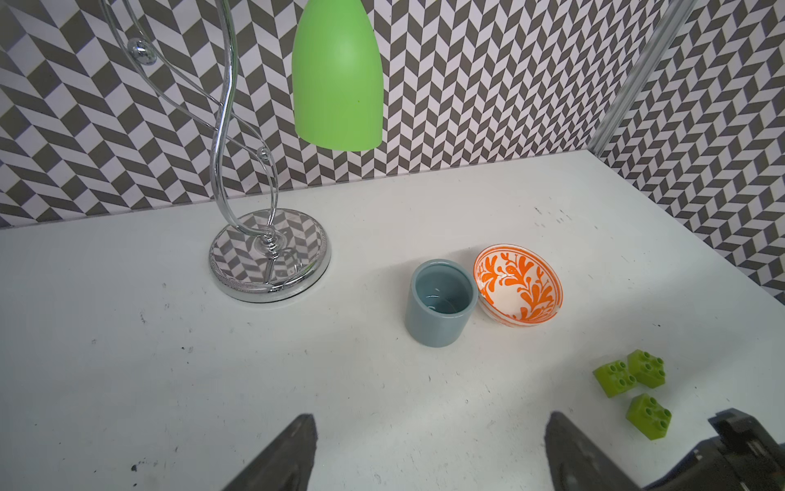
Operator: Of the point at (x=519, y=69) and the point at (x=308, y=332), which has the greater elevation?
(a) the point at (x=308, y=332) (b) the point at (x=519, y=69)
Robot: (b)
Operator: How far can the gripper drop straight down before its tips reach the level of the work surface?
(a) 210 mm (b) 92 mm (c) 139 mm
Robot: (a)
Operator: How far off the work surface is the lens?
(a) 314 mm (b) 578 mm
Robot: (a)
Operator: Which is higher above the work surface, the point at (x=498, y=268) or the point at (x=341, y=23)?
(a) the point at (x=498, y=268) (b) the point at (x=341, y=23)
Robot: (b)
